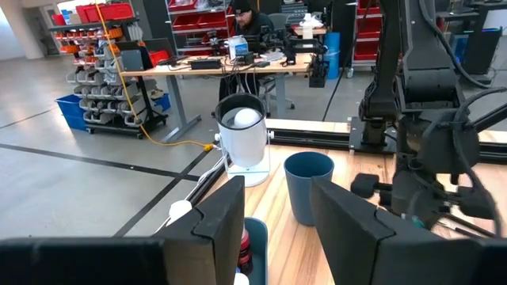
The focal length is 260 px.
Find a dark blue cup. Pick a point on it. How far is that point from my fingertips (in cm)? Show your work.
Where the fingertips would meet: pixel (279, 189), depth ~ 11.0 cm
Dark blue cup: pixel (306, 165), depth ~ 48.0 cm
Forward = object depth - fingertip depth = 48.0 - 11.0 = 37.0 cm
Right of the fingertips ~ 8.6 cm
Down from the fingertips ~ 1.9 cm
Straight-line distance = sqrt(forward**2 + right**2 + down**2) = sqrt(37.0**2 + 8.6**2 + 1.9**2) = 38.0 cm
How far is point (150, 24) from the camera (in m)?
4.98
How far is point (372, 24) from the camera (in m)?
3.78
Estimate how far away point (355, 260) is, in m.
0.07
